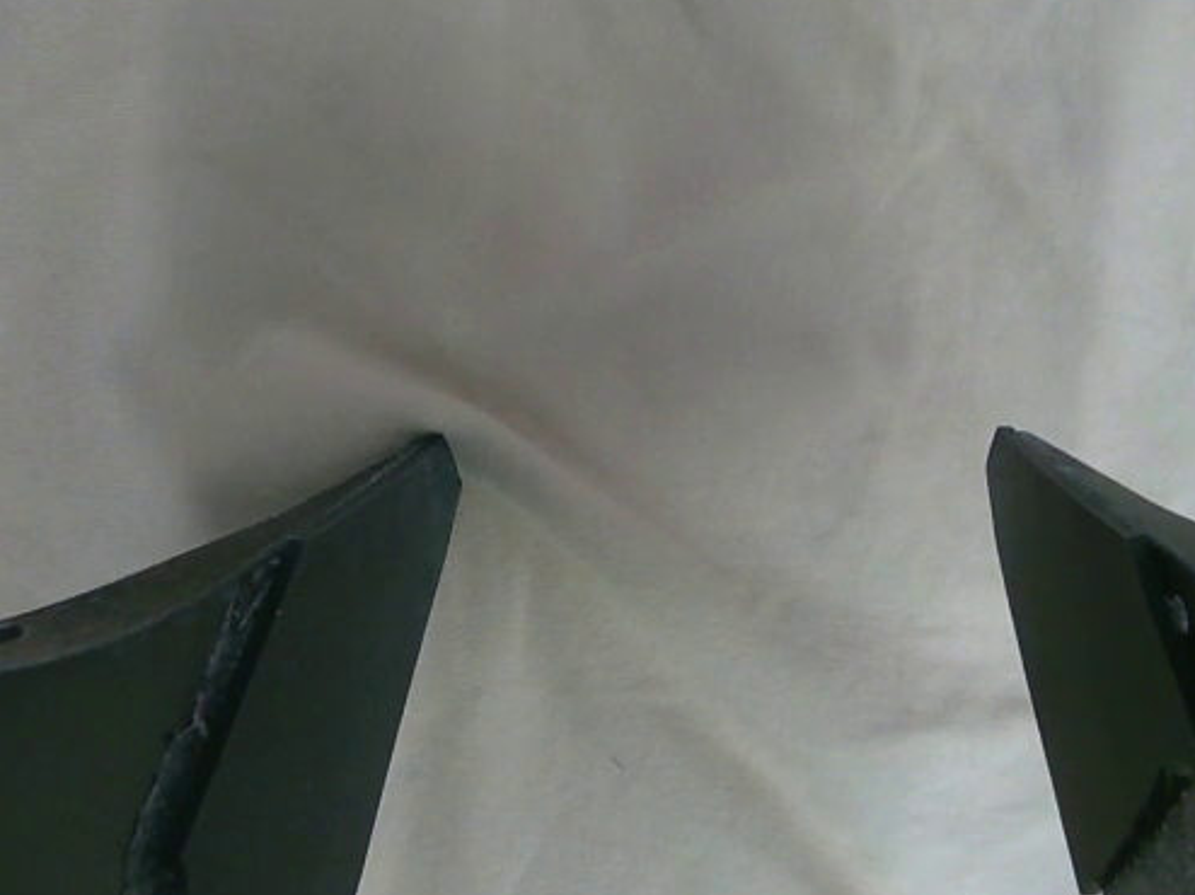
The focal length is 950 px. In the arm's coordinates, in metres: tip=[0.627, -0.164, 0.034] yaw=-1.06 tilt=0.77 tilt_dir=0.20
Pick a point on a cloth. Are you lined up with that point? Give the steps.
Cloth: pixel (709, 180)
Going straight down, the gripper lands at: (691, 429)
Offset right in the image ≈ 0.003 m
Offset up in the image ≈ 0.042 m
Image right, in the arm's axes = (cos(yaw), sin(yaw)) = (cos(-1.06), sin(-1.06)) = (0.489, -0.872)
Image up, in the arm's axes = (-sin(yaw), cos(yaw)) = (0.872, 0.489)
Move = offset right · image right + offset up · image up = 0.003 · (0.489, -0.872) + 0.042 · (0.872, 0.489) = (0.038, 0.018) m
New position = tip + move = (0.627, -0.164) + (0.038, 0.018) = (0.665, -0.146) m
Length of the move = √(0.038² + 0.018²) = 0.042 m
Lined up (within 0.02 m)? 0.042 ≥ 0.02, so no
